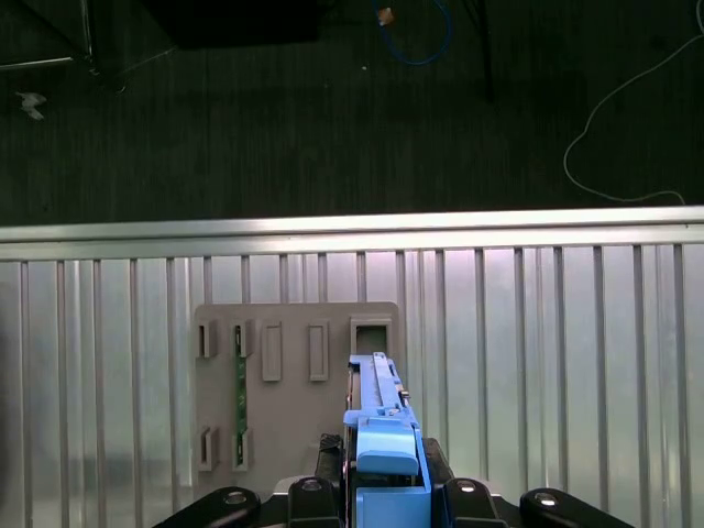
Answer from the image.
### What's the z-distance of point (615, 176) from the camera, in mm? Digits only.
1241

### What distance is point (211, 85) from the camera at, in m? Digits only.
1.274

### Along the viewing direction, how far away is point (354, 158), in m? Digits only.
1.261

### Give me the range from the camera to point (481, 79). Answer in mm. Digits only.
1251

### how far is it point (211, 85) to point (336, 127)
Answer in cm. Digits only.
39.0

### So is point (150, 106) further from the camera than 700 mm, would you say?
Yes.

